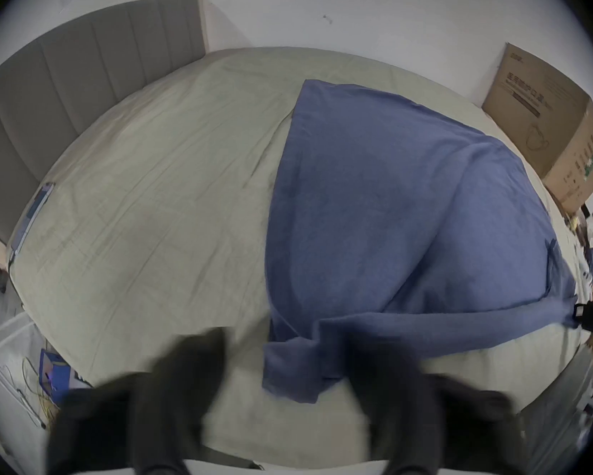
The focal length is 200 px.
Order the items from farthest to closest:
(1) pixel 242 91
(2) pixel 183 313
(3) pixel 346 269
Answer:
1. (1) pixel 242 91
2. (3) pixel 346 269
3. (2) pixel 183 313

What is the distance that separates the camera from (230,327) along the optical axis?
11.5 cm

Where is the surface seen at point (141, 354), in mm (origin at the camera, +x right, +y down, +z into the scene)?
(-104, 80, 96)

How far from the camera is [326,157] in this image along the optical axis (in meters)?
0.202

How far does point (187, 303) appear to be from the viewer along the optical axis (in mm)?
119

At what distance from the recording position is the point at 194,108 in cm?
26.7

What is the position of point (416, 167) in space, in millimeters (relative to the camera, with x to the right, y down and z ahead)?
(148, -85, 214)

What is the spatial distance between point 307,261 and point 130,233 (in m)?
0.158

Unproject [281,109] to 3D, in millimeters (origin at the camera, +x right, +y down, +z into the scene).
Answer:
(-20, -185, 258)

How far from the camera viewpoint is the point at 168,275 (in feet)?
0.419

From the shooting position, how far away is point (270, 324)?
11.8 centimetres

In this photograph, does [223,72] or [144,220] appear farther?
[223,72]

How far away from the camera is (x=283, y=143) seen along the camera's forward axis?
0.212 metres

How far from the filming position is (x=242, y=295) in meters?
0.126

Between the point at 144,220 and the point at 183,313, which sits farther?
the point at 144,220

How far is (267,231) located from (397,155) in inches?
7.51

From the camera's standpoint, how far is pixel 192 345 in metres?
0.080

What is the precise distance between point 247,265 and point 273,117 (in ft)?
0.691

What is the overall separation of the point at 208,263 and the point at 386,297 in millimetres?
128

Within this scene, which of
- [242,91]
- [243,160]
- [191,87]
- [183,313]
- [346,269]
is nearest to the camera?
[183,313]

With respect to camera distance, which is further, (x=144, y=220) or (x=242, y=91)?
(x=242, y=91)

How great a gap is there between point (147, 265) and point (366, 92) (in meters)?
0.459

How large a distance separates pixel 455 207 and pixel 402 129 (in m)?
0.157
